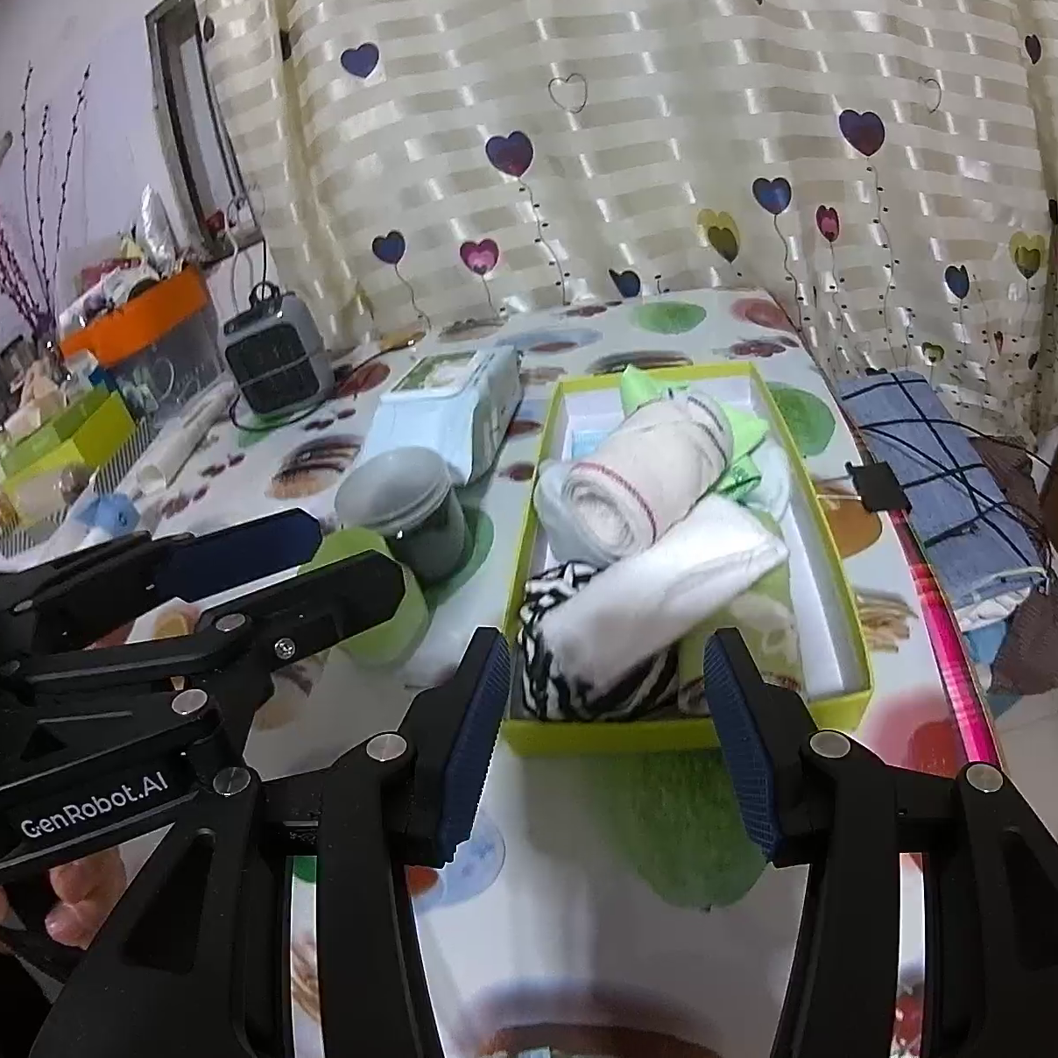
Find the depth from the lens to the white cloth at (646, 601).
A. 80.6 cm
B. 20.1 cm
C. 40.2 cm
B.
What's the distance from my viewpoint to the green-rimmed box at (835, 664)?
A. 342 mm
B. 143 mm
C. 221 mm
C.
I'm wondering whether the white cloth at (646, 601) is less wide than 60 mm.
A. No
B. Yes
B.
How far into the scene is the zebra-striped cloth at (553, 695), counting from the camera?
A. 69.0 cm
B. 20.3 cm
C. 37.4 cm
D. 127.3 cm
B.
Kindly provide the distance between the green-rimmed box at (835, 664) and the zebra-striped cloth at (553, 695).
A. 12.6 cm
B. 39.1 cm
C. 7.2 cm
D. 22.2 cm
A.
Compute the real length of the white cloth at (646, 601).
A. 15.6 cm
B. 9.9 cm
B.
